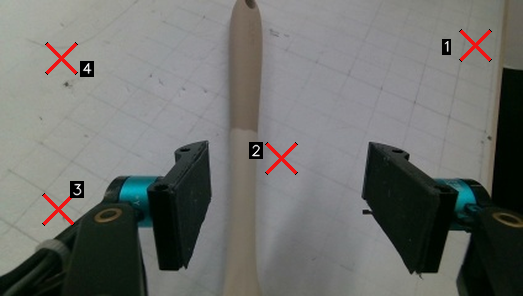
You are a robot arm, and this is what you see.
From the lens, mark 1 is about 21 cm away.
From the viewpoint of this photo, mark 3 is 14 cm away.
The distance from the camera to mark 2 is 16 cm.
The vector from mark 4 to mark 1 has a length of 31 cm.
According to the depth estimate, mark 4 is 18 cm from the camera.
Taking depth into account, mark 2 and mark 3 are 12 cm apart.
